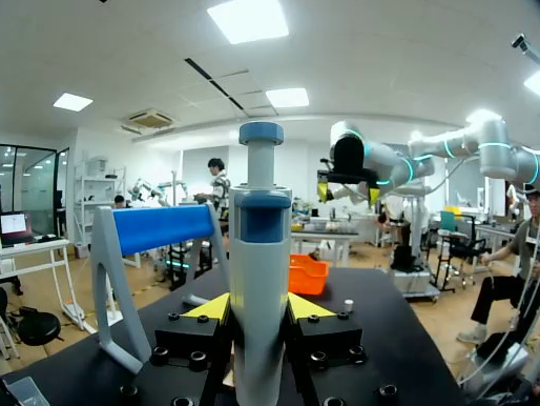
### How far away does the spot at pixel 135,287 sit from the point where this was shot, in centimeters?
Its depth is about 211.9 cm.

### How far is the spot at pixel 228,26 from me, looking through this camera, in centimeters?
151.6 cm from the camera.

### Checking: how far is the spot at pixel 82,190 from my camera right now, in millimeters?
3059 mm, roughly.

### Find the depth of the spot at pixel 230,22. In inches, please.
57.3 in, roughly.

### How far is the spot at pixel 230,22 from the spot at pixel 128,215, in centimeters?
Roughly 198.5 cm.

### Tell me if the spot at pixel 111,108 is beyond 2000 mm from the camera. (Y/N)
Y

